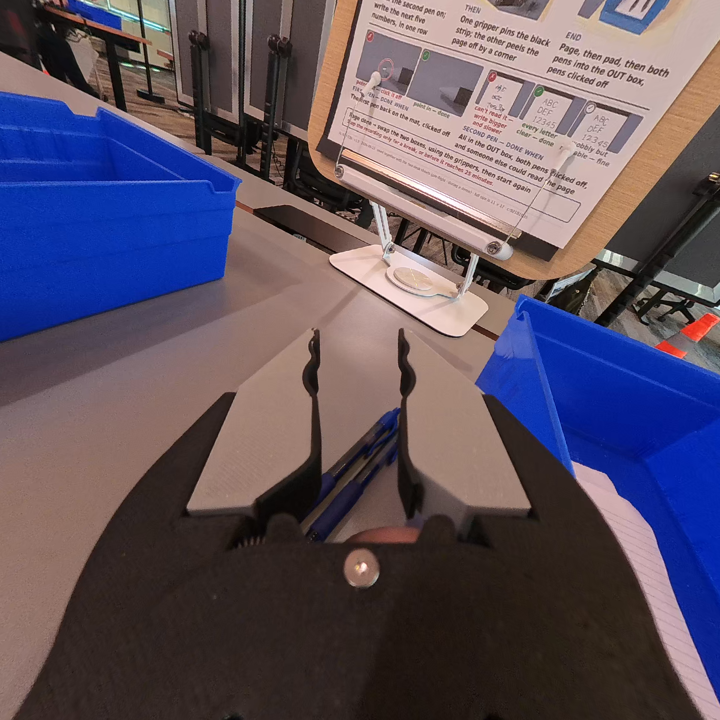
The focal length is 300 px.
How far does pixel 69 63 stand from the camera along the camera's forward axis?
3.208 meters

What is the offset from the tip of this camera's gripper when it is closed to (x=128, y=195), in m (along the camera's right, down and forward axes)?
(-0.160, -0.099, 0.057)

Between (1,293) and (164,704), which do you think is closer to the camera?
(164,704)

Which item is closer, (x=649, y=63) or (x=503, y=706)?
(x=503, y=706)

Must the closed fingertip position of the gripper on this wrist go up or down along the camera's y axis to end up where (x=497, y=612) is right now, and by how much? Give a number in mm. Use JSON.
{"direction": "down", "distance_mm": 52}

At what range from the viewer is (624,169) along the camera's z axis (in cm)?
23.8

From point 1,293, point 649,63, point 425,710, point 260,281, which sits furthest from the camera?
point 260,281

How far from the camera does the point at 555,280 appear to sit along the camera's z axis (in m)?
2.163

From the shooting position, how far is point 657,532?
0.786 feet

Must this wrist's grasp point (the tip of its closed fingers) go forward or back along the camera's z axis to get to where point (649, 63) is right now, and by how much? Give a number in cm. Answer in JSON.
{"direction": "forward", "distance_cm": 6.3}

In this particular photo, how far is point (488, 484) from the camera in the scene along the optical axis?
6.7 centimetres

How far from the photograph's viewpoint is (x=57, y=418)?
0.588 feet

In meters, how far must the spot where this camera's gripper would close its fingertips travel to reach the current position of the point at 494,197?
0.230

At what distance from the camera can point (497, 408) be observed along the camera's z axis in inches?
3.46

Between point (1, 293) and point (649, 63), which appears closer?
point (1, 293)

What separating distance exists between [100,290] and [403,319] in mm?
296

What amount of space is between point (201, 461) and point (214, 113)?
3.891 ft

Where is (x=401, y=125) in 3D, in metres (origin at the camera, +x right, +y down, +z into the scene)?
(0.043, -0.239, 0.308)

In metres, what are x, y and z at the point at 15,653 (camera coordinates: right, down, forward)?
(-0.129, 0.110, 0.113)

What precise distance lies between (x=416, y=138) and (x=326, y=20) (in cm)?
58.8

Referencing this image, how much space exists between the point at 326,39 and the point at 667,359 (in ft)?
2.768

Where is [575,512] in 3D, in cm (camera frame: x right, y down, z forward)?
(4.4, 3.1, 6.2)

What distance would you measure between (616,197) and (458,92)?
16.7 centimetres

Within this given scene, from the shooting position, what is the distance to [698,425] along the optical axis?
0.271 metres

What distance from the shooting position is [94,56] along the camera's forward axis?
3590 millimetres

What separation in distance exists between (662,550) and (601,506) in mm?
47

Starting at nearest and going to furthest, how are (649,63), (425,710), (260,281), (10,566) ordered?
(425,710) < (10,566) < (649,63) < (260,281)
